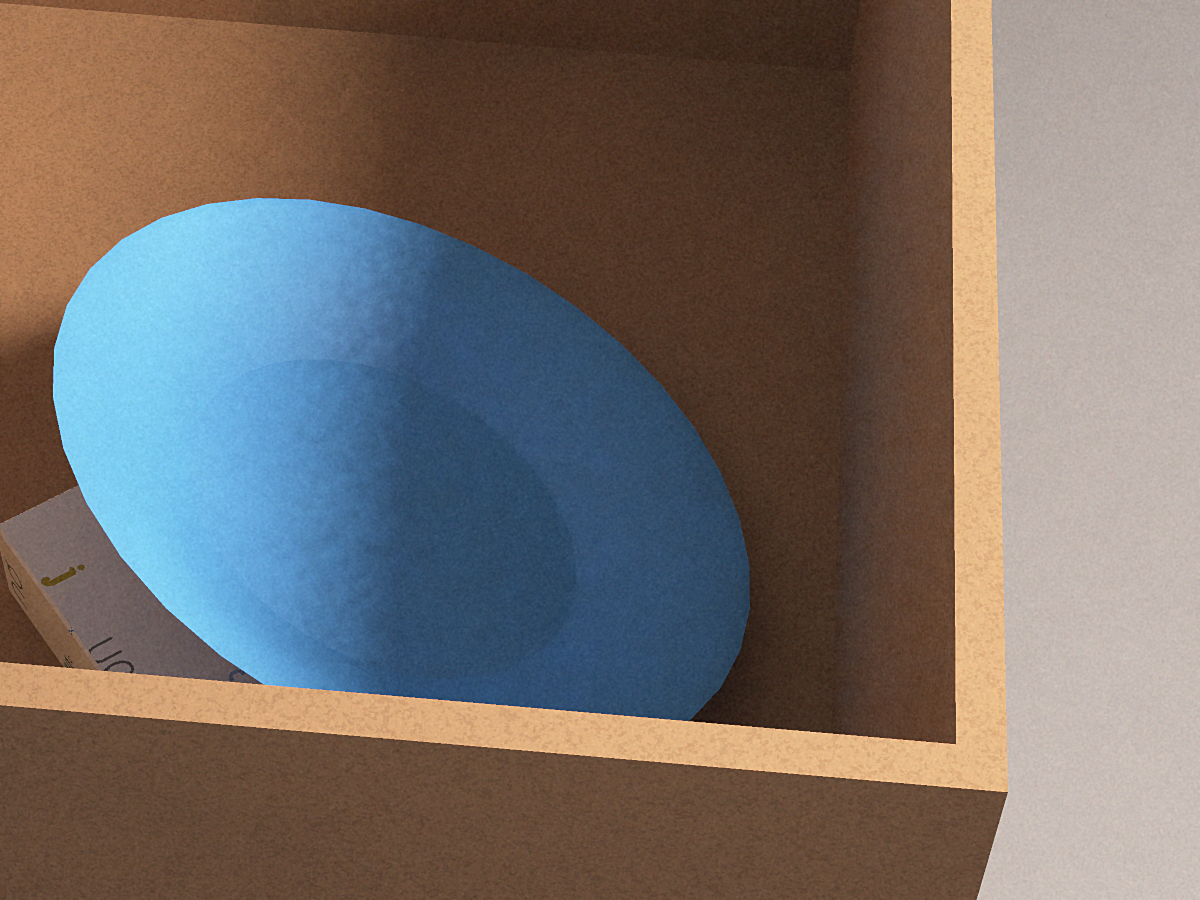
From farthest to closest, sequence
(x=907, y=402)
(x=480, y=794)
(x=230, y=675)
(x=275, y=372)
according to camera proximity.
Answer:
(x=275, y=372)
(x=230, y=675)
(x=907, y=402)
(x=480, y=794)

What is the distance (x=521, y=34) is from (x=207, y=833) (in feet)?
1.418

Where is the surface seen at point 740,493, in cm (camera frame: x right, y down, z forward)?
(3.7, 1.2, 70.4)

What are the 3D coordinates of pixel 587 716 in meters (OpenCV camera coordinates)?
(-0.002, 0.040, 0.399)

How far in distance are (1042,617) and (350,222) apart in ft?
3.376

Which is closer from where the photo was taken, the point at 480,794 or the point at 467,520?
the point at 480,794

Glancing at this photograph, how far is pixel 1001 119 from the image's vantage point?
193.4cm

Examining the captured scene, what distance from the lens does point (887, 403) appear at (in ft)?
1.879

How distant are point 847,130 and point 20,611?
0.941ft

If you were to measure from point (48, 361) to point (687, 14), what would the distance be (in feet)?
0.719

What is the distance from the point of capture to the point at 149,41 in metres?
0.807

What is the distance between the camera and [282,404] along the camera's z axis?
0.662 meters

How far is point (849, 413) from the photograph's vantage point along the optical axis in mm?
688

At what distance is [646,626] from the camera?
65.4 centimetres

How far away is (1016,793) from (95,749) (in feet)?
4.003

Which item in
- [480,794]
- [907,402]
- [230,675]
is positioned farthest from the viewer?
[230,675]

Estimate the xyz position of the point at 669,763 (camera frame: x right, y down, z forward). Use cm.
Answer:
(1.0, 4.7, 39.5)

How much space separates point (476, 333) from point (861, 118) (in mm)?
127

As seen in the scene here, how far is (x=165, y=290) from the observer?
25.68 inches

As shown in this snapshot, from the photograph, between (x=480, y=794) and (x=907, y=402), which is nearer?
(x=480, y=794)

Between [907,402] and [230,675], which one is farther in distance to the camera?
[230,675]

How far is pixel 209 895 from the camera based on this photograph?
1.433 ft

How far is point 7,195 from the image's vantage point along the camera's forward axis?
2.506 feet
